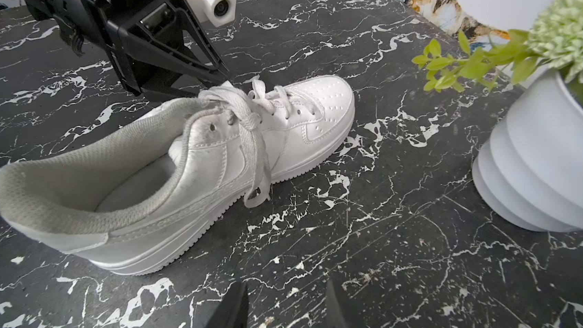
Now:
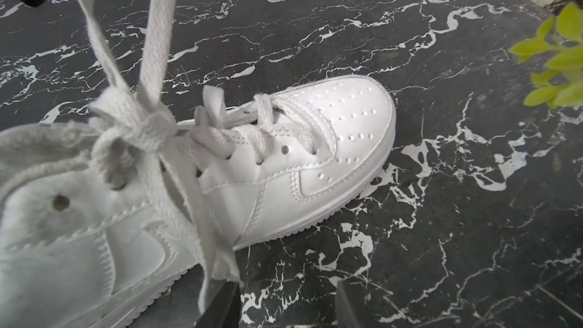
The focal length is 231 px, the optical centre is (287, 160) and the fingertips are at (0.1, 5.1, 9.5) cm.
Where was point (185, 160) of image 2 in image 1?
[252, 116]
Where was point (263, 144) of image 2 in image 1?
[289, 107]
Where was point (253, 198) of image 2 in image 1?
[283, 139]
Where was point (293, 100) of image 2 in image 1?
[295, 89]
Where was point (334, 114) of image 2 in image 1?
[320, 95]
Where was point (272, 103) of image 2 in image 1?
[285, 90]
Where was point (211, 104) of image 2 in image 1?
[257, 89]
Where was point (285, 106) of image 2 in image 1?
[291, 92]
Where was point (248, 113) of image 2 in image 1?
[275, 97]
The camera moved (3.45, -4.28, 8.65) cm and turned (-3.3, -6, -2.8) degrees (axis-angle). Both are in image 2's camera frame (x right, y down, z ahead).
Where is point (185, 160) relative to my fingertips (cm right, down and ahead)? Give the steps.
Same point in image 1: (252, 116)
Lens distortion: small
Without the rotation = (252, 116) rotated by (3.3, 6, 2.8) degrees = (279, 101)
Shift in x = 279 − 185 = 94 px
Pixels from centre = 279 − 287 = -8 px
Depth = (focal length × move right − pixels from centre × move ahead) / shift = (231 × 3.45 − (-8) × 8.65) / 94 = (796.95 − (-69.2)) / 94 = 866.15 / 94 = 9.2 cm
Right of the camera = (x − centre x) × depth / focal length = (185 − 287) × 9.2 / 231 = -4.1 cm
Down from the camera = (y − centre y) × depth / focal length = (160 − 160) × 9.2 / 231 = 0.0 cm
Offset = (right, down, depth) − fingertips = (-4.1, 0.0, 9.2) − (0.1, 5.1, 9.5) = (-4.2, -5.1, -0.3) cm
Between the fingers? no
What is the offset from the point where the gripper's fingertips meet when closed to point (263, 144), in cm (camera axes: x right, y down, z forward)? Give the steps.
Same point in image 1: (289, 107)
Lens distortion: small
Without the rotation = (289, 107) rotated by (3.3, 6, 2.8) degrees = (317, 93)
Shift in x = 317 − 263 = 54 px
Pixels from centre = 317 − 287 = 30 px
Depth = (focal length × move right − pixels from centre × move ahead) / shift = (231 × 3.45 − 30 × 8.65) / 54 = (796.95 − 259.5) / 54 = 537.45 / 54 = 10.0 cm
Right of the camera = (x − centre x) × depth / focal length = (263 − 287) × 10.0 / 231 = -1.0 cm
Down from the camera = (y − centre y) × depth / focal length = (144 − 160) × 10.0 / 231 = -0.7 cm
Offset = (right, down, depth) − fingertips = (-1.0, -0.7, 10.0) − (0.1, 5.1, 9.5) = (-1.1, -5.8, 0.5) cm
Between the fingers? no
